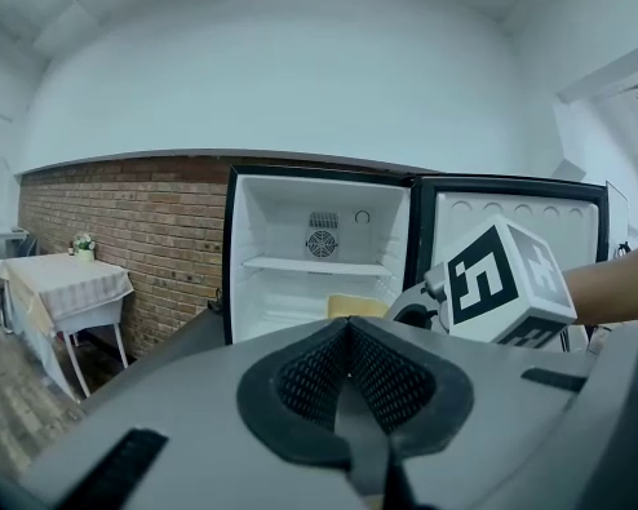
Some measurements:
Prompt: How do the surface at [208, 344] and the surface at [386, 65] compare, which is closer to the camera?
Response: It looks like the surface at [208, 344] is nearer.

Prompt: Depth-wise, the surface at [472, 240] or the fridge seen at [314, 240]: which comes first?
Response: The surface at [472, 240] is closer.

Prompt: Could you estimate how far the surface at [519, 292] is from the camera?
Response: The surface at [519, 292] sits about 7.1 centimeters away.

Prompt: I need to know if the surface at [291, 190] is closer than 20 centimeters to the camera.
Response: Nope.

